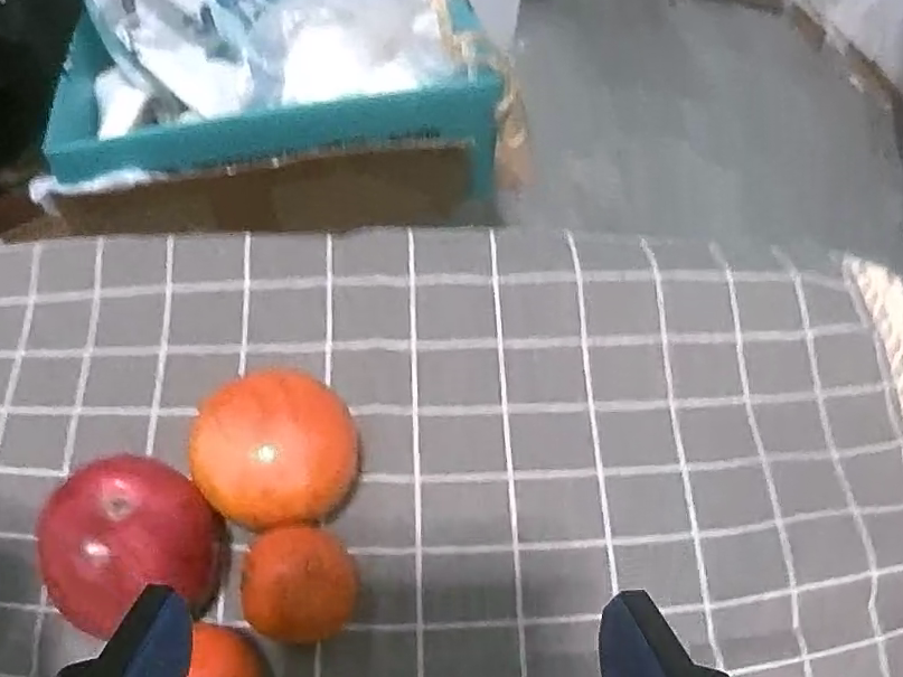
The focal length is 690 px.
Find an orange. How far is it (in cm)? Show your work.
Location: (300, 582)
Endpoints: (299, 525), (299, 643)
Apparent size = 643 - 525 = 118 px
True size ≈ 4.3 cm
Depth = focal length * true size / apparent size = 690 * 4.3 / 118 = 25.1 cm
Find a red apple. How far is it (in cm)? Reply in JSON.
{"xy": [127, 527], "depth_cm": 22.5}
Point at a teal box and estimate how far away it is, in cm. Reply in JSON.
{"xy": [455, 107], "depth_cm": 47.3}
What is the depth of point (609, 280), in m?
0.323
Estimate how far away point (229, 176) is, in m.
0.487
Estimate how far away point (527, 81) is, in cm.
109.1
